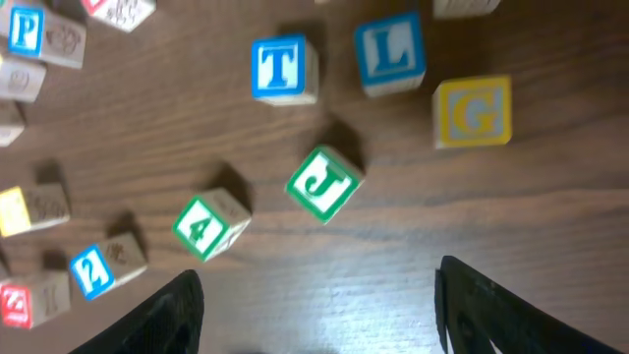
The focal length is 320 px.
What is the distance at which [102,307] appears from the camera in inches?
9.95

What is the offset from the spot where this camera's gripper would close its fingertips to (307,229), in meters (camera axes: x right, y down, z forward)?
(-0.003, -0.001, 0.108)

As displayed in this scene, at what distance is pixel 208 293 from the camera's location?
0.741 feet

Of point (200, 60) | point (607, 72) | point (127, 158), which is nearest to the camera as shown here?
point (607, 72)

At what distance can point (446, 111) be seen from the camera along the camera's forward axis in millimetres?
148

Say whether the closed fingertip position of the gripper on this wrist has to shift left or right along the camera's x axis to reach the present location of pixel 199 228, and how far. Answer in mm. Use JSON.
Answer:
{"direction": "left", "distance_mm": 66}

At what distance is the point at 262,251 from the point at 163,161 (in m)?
0.10

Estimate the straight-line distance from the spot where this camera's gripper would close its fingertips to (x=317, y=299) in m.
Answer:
0.12

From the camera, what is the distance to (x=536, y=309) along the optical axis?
0.208ft

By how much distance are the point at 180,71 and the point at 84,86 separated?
8.7cm

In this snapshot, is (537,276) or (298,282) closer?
(537,276)

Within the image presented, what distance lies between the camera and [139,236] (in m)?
0.24

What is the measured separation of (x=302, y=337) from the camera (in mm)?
209

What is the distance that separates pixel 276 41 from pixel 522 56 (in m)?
0.13

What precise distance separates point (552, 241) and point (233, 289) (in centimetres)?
19.5

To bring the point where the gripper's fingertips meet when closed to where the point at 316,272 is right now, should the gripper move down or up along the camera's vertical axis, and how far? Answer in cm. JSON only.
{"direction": "down", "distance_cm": 2.7}

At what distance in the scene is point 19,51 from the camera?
0.22m

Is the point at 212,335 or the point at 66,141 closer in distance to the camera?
the point at 212,335

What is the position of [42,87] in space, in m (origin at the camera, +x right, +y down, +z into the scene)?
(-0.214, -0.071, 0.252)

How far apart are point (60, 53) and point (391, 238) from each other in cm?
25.8

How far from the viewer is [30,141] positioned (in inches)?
10.22

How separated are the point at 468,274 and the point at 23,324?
308mm

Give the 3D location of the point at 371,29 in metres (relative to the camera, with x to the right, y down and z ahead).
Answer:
(0.029, -0.071, 0.154)

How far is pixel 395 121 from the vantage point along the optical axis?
0.603 feet

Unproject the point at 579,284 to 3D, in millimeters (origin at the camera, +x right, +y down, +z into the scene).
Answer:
(141, 57, 166)

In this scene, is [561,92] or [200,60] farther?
[200,60]

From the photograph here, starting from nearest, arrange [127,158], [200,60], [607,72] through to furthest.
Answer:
[607,72], [200,60], [127,158]
